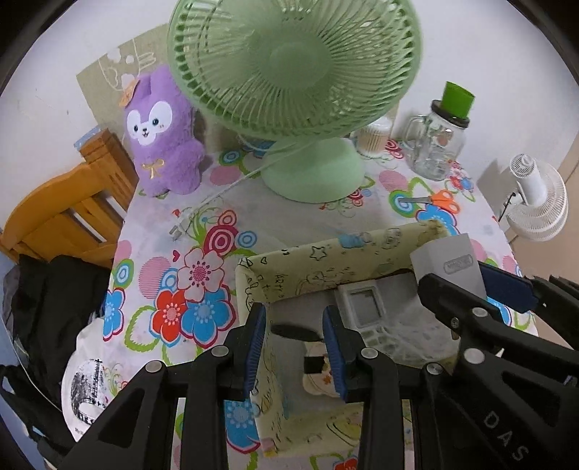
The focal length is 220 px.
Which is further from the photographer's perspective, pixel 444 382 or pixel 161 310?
pixel 161 310

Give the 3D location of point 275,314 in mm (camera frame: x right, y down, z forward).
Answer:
(-18, 67, 232)

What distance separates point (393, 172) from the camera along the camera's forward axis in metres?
0.350

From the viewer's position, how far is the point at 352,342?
0.087 meters

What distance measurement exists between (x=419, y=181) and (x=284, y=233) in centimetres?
26.8

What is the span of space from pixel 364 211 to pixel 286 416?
0.278 meters

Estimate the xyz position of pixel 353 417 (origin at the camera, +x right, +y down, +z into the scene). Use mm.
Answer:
(49, 134, 138)

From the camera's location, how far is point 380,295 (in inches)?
8.64

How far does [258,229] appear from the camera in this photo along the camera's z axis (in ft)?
0.986

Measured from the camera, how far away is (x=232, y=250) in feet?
0.940

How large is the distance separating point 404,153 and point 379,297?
1.053ft

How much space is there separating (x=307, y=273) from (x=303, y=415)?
14.5 cm

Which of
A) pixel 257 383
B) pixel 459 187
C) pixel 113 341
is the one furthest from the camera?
pixel 459 187

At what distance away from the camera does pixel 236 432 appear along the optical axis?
0.582 ft

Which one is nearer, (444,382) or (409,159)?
(444,382)

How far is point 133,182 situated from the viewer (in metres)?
0.363

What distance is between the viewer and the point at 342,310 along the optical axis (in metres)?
0.216

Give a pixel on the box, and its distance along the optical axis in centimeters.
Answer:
[326, 260], 17.9 centimeters

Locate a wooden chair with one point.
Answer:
[72,213]
